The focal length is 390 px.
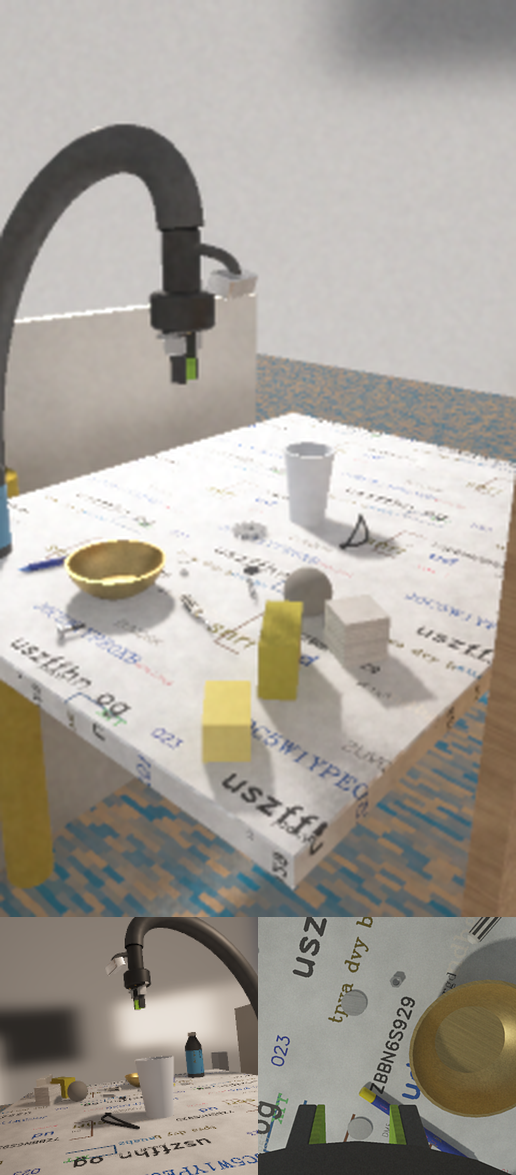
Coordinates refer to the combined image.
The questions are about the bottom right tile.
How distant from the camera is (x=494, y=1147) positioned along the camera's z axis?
405 mm

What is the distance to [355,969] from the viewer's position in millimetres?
341

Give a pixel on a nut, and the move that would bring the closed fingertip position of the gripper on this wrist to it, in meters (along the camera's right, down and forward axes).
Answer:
(398,984), offset (0.019, -0.080, 0.225)

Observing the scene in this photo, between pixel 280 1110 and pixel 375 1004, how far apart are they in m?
0.141

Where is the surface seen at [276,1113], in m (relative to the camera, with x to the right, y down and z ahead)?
(-0.109, 0.068, 0.377)

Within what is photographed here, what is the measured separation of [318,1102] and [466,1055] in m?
0.148

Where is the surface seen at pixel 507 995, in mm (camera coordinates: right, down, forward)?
(100, -42, 336)

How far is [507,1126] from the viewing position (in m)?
0.399

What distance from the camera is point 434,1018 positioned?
1.139ft

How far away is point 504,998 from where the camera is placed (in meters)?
0.341

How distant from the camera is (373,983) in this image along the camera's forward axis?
1.136 ft

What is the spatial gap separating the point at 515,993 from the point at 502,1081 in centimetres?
8.5

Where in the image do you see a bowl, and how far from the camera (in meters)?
(482,1048), 0.368 meters

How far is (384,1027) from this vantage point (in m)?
0.359

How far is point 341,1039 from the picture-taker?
0.359m

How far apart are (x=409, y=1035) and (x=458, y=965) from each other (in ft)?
0.247

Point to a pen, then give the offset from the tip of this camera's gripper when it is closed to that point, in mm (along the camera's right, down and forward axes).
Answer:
(385, 1109), offset (8, 35, 254)

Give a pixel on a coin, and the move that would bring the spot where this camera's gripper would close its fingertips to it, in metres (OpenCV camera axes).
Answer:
[353,1003], offset (-0.021, -0.065, 0.230)
